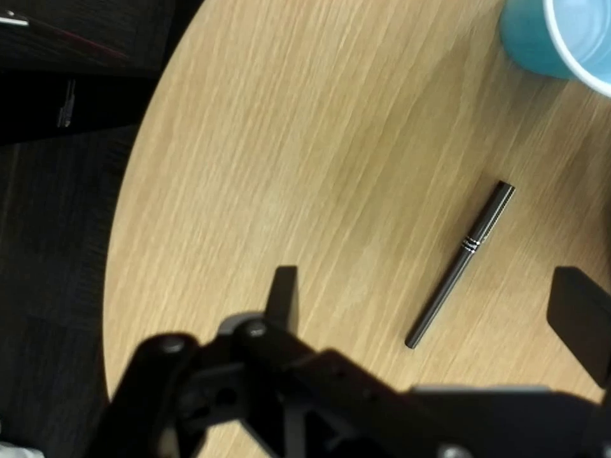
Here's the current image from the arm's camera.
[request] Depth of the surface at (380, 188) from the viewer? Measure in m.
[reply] 0.312 metres.
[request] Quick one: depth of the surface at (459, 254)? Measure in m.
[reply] 0.313 metres.
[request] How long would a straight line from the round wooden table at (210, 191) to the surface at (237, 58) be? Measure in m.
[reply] 0.088 metres.
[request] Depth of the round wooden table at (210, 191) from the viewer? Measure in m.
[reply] 0.323 metres.
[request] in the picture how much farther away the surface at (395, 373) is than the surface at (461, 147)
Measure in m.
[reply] 0.049 metres.
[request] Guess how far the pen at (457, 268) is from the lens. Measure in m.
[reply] 0.315 metres.
